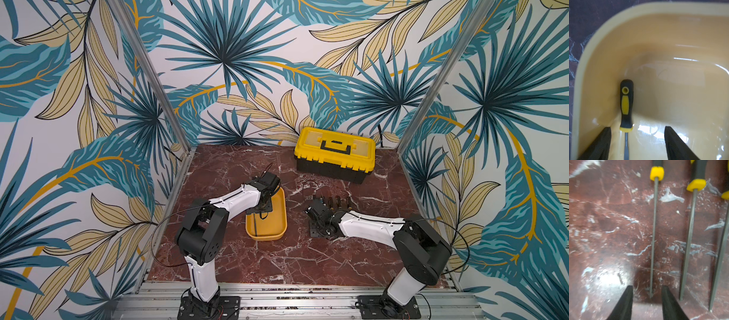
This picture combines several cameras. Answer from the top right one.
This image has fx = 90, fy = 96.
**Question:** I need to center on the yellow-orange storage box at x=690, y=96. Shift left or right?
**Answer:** Right

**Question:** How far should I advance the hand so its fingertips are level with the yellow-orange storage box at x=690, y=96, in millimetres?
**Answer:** 26 mm

